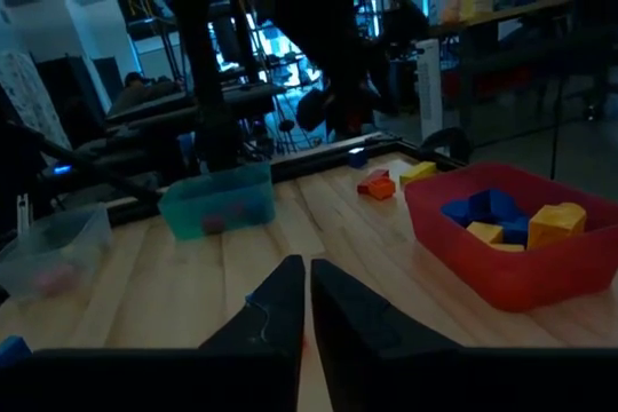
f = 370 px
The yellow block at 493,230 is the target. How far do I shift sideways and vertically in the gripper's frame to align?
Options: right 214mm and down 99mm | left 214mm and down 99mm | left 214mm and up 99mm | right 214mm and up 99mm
right 214mm and down 99mm
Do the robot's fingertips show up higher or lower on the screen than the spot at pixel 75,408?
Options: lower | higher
higher
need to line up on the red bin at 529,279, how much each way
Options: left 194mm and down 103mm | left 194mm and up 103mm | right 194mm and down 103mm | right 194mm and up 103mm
right 194mm and down 103mm
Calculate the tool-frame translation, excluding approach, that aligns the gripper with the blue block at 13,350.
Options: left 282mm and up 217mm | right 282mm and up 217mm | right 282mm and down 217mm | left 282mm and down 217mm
left 282mm and down 217mm
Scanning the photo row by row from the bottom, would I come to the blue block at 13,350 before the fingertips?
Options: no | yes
yes
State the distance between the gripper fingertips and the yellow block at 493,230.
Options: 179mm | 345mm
345mm
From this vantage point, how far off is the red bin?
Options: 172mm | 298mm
298mm
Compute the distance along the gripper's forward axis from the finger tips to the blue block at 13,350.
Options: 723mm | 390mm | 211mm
211mm
